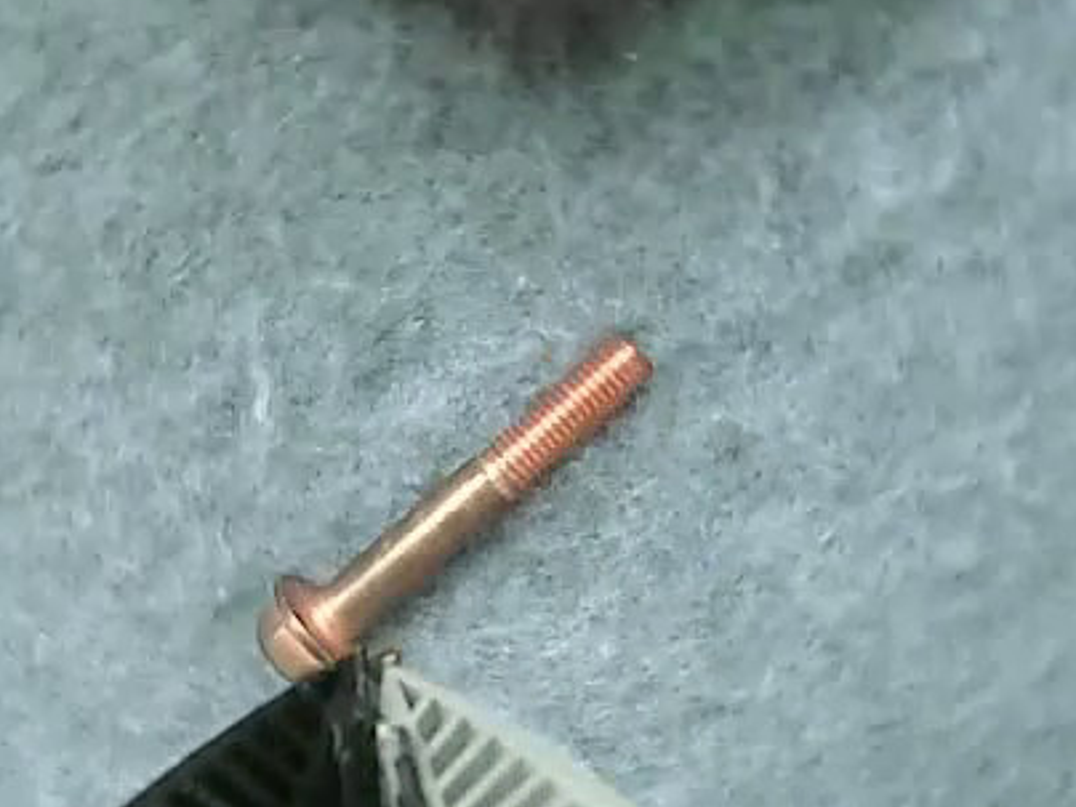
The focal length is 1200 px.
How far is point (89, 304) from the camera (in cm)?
18.8
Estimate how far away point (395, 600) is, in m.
0.20
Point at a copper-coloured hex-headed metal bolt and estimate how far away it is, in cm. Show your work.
Position in the image: (312, 624)
Edges: (269, 656), (625, 338)
Size in pixels = √((625 - 269)² + (656 - 338)²) = 477 px
Real size ≈ 7.8 cm
Distance = focal length · real size / size in pixels = 1200 · 7.8 / 477 = 19.6 cm
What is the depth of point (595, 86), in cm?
17.4
